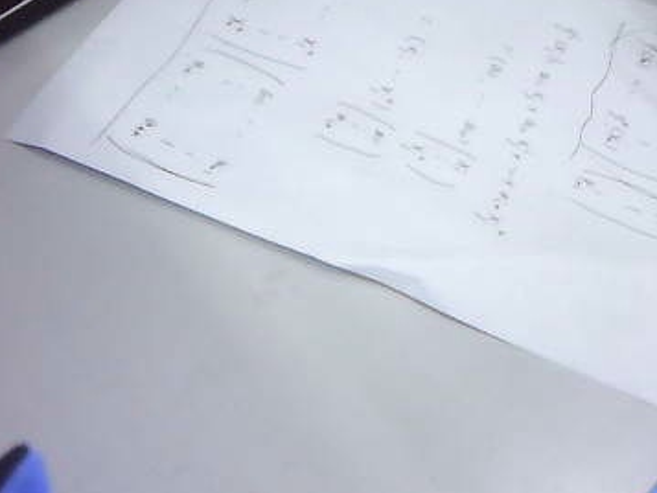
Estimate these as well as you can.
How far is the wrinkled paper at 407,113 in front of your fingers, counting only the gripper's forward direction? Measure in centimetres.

27.2 centimetres

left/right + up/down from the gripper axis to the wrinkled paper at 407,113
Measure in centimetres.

left 0.9 centimetres, down 10.1 centimetres

